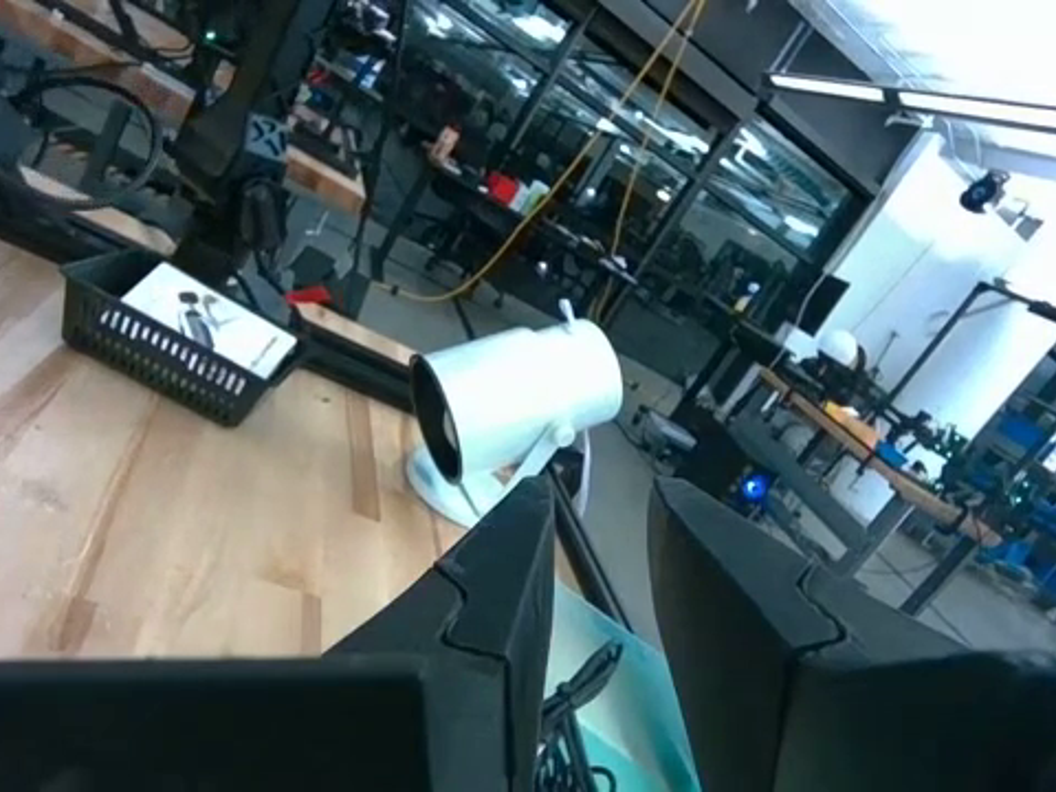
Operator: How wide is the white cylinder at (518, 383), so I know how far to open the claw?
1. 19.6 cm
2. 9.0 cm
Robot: 2. 9.0 cm
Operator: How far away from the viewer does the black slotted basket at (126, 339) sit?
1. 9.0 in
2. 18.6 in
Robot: 2. 18.6 in
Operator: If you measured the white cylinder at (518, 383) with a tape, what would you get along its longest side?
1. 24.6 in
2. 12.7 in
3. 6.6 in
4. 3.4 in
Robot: 3. 6.6 in
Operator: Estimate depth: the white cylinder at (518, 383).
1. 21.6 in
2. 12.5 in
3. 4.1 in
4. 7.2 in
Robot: 1. 21.6 in
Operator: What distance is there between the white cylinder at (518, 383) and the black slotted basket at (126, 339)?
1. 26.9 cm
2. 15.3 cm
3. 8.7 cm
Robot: 1. 26.9 cm
